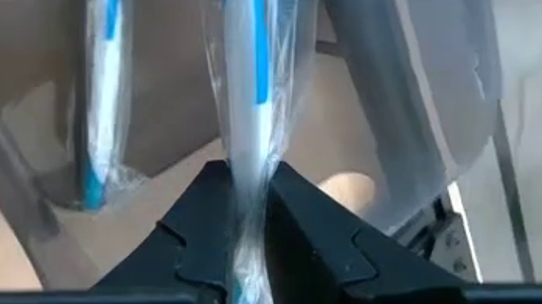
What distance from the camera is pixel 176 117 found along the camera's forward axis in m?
0.186

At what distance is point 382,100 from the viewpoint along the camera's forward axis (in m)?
0.218

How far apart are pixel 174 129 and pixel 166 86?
0.056 feet

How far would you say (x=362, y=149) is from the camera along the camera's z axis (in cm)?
24.7

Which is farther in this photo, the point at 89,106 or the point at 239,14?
the point at 89,106

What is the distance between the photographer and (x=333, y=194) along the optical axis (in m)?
0.247

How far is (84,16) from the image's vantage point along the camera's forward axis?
15.4 cm

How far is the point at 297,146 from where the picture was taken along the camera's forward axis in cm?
22.0

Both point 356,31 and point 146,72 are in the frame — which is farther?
point 356,31

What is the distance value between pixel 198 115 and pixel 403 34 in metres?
0.084

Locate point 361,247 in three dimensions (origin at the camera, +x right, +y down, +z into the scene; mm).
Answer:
(12, 13, 72)

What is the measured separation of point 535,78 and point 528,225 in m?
0.640

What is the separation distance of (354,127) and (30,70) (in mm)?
143

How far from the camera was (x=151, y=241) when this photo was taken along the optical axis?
7.0cm

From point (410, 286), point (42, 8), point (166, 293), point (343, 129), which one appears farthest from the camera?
point (343, 129)

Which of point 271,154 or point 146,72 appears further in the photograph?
point 146,72

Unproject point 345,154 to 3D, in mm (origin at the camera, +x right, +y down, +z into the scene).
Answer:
(33, 0, 241)

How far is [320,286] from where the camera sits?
6.8cm

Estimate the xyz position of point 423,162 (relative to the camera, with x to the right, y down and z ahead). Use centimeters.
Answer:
(6.9, 0.4, 24.6)

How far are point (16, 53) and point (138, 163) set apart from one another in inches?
2.29

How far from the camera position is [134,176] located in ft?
0.602

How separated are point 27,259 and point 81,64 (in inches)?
2.82

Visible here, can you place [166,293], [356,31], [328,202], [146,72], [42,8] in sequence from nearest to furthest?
[166,293]
[328,202]
[42,8]
[146,72]
[356,31]
